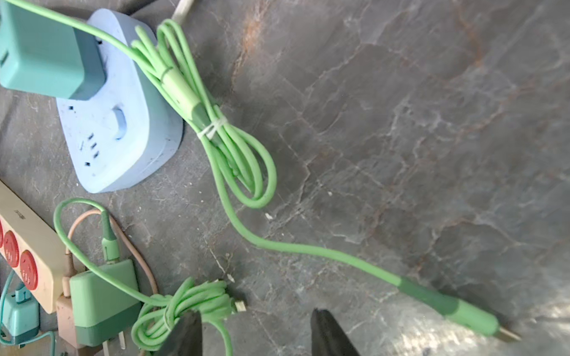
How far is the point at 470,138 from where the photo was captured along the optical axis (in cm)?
11.3

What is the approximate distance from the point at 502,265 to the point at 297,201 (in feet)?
0.27

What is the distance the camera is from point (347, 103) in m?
0.13

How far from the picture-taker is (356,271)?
13.9cm

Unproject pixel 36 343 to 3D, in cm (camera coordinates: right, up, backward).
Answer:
(-32.2, -20.0, -34.5)

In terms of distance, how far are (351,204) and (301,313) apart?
6.3 cm

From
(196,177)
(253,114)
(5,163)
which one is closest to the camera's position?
(253,114)

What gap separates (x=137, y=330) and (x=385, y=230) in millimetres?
168

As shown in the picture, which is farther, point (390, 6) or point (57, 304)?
point (57, 304)

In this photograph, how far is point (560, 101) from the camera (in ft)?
0.33

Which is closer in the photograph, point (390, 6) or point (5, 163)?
point (390, 6)

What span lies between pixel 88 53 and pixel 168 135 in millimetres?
67

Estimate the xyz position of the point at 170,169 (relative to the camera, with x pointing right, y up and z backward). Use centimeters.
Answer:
(-8.0, 0.6, -19.1)

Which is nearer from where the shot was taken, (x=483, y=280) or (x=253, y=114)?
(x=483, y=280)

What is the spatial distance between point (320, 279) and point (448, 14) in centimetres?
12.0

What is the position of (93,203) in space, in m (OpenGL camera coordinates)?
(-0.153, -0.019, -0.213)

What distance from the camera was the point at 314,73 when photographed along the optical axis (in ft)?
0.45

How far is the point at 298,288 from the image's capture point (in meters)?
0.15

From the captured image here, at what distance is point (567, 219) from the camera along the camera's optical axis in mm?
104

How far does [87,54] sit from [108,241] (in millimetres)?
132

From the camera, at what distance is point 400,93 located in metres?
0.12

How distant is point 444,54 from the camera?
11.2cm

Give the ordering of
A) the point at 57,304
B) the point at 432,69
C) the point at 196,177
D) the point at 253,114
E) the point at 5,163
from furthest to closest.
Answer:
the point at 5,163 → the point at 57,304 → the point at 196,177 → the point at 253,114 → the point at 432,69
